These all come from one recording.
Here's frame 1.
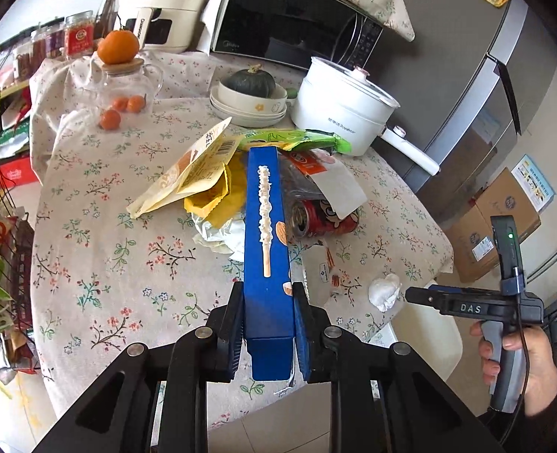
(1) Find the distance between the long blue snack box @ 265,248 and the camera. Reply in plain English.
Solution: Roughly 12.8 centimetres from the viewpoint.
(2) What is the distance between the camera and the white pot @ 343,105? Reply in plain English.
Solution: That's 42.0 centimetres.
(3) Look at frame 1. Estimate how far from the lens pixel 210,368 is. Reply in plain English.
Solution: It's about 6.3 centimetres away.
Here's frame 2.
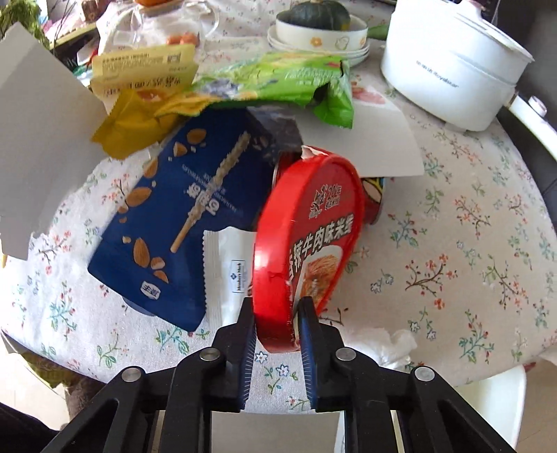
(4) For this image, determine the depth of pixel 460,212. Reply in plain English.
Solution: Approximately 22.2 centimetres.
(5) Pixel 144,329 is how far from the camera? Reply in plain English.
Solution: It's about 15.9 centimetres away.
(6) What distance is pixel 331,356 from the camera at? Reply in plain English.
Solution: Somewhere near 6.9 centimetres.
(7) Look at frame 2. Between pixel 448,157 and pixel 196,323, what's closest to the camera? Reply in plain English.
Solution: The closer one is pixel 196,323.
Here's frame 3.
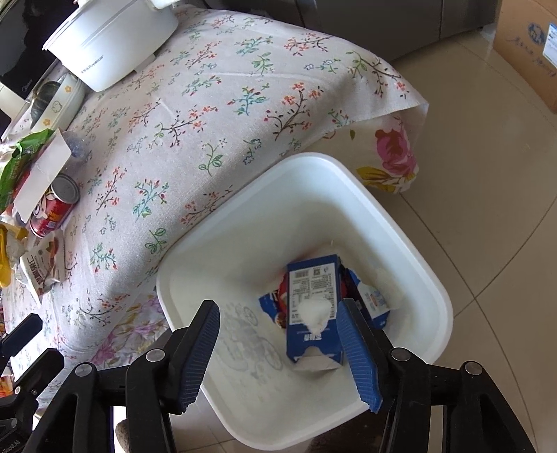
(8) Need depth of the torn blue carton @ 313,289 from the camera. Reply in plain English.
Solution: Maybe 38.7 centimetres.
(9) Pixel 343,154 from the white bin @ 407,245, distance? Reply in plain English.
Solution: I get 13.5 centimetres.
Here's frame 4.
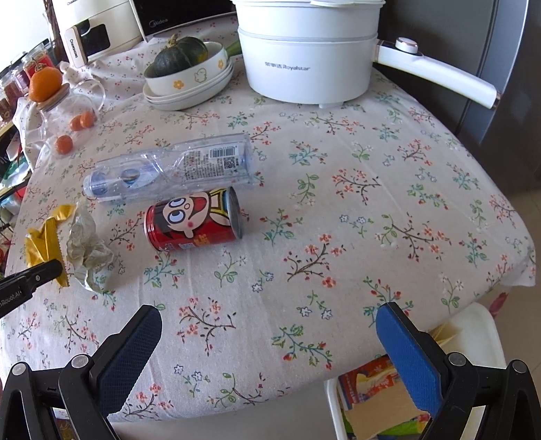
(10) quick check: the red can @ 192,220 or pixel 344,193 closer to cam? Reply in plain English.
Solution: Should be the red can @ 192,220.
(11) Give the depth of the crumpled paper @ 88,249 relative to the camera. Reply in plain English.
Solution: It's 21.0 centimetres away.
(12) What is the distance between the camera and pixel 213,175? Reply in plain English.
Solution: It's about 24.6 centimetres away.
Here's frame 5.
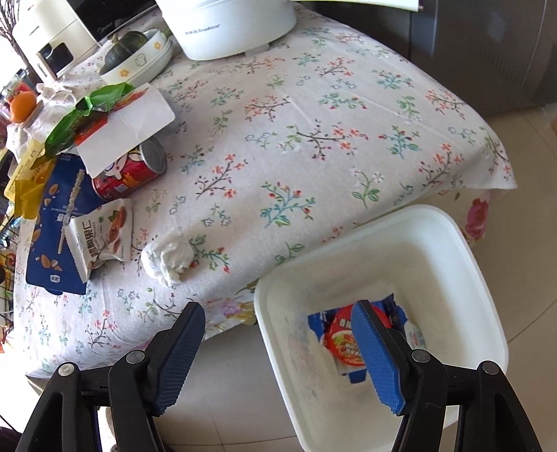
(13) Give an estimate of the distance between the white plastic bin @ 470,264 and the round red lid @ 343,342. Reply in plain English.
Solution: About 27.3 centimetres.
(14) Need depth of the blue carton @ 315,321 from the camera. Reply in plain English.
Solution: 42.4 centimetres from the camera.
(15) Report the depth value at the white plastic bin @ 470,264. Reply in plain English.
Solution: Roughly 18.9 centimetres.
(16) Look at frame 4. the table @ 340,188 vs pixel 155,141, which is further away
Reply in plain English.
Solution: My answer is pixel 155,141.
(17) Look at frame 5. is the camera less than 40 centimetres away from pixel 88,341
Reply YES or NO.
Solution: YES
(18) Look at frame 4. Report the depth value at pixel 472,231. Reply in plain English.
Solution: About 22.0 centimetres.
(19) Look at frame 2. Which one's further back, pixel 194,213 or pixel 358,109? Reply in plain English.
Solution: pixel 358,109
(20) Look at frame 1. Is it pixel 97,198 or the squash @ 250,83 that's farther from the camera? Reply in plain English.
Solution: I think the squash @ 250,83.
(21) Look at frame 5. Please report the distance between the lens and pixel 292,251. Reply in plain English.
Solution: I'd estimate 19.6 centimetres.
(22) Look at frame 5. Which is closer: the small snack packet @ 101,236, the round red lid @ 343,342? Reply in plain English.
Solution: The small snack packet, it seems.
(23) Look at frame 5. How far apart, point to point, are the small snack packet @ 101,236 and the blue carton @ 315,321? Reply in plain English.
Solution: Estimated: 37.1 centimetres.
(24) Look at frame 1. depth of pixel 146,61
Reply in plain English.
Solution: Depth: 39.3 centimetres.
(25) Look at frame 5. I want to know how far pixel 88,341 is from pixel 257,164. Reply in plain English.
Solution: Around 29.3 centimetres.
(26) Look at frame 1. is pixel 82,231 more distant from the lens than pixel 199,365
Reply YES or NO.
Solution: YES
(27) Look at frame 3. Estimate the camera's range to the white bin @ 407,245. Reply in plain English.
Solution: Estimated at 17.3 centimetres.
